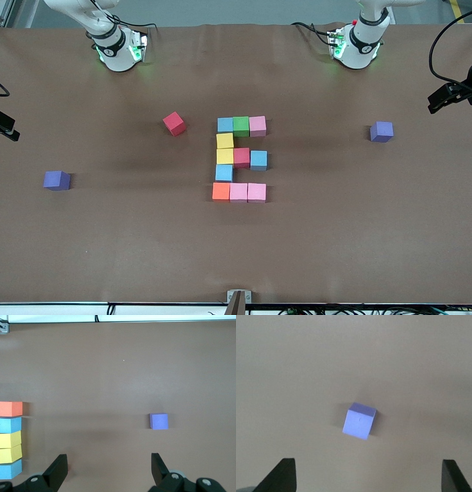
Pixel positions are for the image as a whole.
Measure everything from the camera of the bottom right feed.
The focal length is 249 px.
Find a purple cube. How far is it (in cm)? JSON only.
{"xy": [360, 421], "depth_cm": 57.2}
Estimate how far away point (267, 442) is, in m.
0.67
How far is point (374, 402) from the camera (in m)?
0.62
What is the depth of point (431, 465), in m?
0.64
